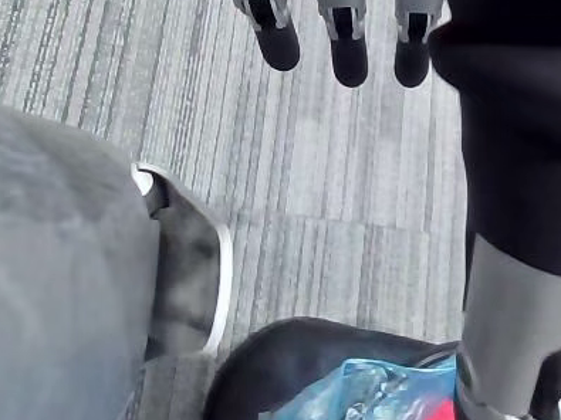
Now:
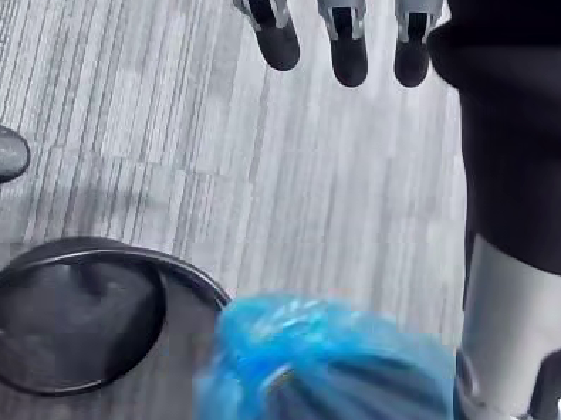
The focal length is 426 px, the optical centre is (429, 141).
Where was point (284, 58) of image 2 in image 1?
on the gripper
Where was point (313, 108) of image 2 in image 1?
hidden
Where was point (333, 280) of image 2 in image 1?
hidden
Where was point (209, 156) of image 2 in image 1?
[385, 208]
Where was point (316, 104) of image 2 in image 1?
hidden
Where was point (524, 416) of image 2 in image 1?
on the gripper
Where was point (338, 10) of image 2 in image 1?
on the gripper
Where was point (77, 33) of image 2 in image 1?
[258, 83]
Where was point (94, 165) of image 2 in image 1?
[279, 226]
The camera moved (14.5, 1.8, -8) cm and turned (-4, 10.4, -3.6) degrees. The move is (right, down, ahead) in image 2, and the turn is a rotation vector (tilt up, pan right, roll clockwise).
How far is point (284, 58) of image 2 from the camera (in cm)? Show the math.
Same point in image 1: it moves with the camera, so can't triangulate
Estimated depth ≈ 15.6 cm
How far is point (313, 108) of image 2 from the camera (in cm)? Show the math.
Same point in image 1: hidden, so can't triangulate
Estimated depth ≈ 67.2 cm
